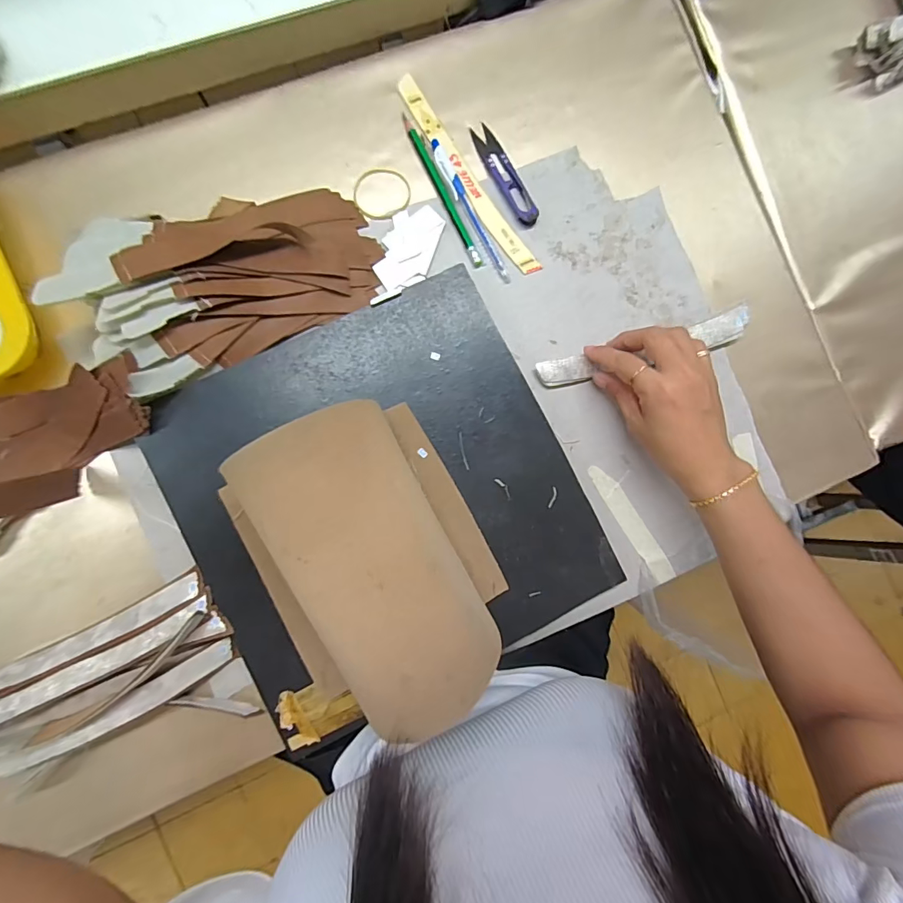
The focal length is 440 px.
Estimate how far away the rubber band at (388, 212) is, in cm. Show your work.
Edges: (352, 195), (411, 195)
Physical size across the line of sight ≈ 5.2 cm
Size in the image = 411 - 352 = 59 px
Distance = focal length · physical size / size in the image = 440 · 5.2 / 59 = 38.8 cm
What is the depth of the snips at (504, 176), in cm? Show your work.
Edges: (471, 127), (530, 228)
Physical size across the line of sight ≈ 10.5 cm
Size in the image = √((530 - 471)² + (228 - 127)²) = 117 px
Distance = focal length · physical size / size in the image = 440 · 10.5 / 117 = 39.5 cm
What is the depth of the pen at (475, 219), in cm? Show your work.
Edges: (432, 140), (507, 282)
Physical size across the line of sight ≈ 14.3 cm
Size in the image = √((507 - 432)² + (282 - 140)²) = 161 px
Distance = focal length · physical size / size in the image = 440 · 14.3 / 161 = 39.1 cm
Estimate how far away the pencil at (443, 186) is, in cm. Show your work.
Edges: (403, 114), (481, 266)
Physical size across the line of sight ≈ 15.1 cm
Size in the image = √((481 - 403)² + (266 - 114)²) = 171 px
Distance = focal length · physical size / size in the image = 440 · 15.1 / 171 = 38.9 cm
